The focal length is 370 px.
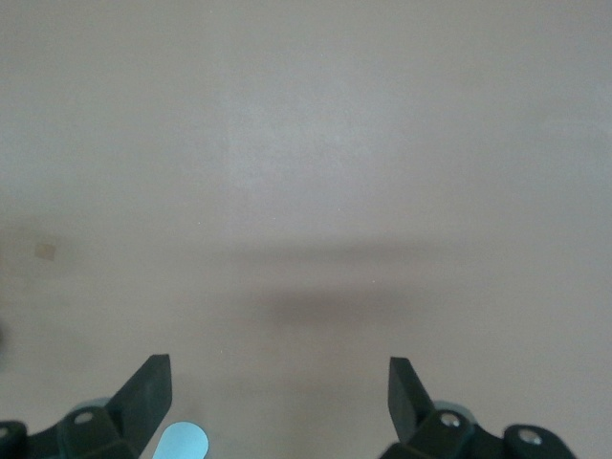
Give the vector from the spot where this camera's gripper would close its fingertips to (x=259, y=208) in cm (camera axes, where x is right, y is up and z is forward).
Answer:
(-6.0, 9.2, 37.4)

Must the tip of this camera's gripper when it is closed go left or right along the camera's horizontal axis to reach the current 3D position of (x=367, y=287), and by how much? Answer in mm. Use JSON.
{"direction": "right", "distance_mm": 99}

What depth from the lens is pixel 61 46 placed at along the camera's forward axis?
1.673 ft

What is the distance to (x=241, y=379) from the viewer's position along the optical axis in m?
0.572

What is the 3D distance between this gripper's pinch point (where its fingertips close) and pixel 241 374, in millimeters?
448

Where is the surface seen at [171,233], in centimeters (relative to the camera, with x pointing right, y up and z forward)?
(-20.1, -0.4, 54.3)

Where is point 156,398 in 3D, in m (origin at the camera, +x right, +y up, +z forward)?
(-0.056, -0.061, 0.135)

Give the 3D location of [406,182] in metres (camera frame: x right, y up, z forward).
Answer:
(0.141, 0.070, 0.531)

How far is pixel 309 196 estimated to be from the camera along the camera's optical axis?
0.535m

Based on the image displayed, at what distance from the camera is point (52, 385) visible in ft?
1.893

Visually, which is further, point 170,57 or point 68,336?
point 68,336

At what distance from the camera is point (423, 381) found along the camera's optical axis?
22.43 inches

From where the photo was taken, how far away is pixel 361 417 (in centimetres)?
57.8

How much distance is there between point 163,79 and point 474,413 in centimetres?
68.4

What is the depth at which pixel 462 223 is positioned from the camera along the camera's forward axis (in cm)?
53.8

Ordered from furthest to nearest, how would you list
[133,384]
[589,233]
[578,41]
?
[589,233], [578,41], [133,384]

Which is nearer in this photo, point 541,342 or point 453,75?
point 453,75

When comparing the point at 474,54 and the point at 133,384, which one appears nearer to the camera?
the point at 133,384

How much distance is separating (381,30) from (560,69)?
256mm

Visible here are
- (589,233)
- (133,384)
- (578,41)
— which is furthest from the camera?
(589,233)

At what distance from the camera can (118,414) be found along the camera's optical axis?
4.41 inches

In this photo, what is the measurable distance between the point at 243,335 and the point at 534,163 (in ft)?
1.622

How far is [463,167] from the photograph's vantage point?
52.7 centimetres

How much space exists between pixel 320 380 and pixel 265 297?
15.6 centimetres

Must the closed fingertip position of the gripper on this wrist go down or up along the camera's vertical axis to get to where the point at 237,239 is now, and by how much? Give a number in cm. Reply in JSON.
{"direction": "up", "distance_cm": 4.7}

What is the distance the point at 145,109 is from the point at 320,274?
34.5 centimetres

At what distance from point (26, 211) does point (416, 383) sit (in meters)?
0.621
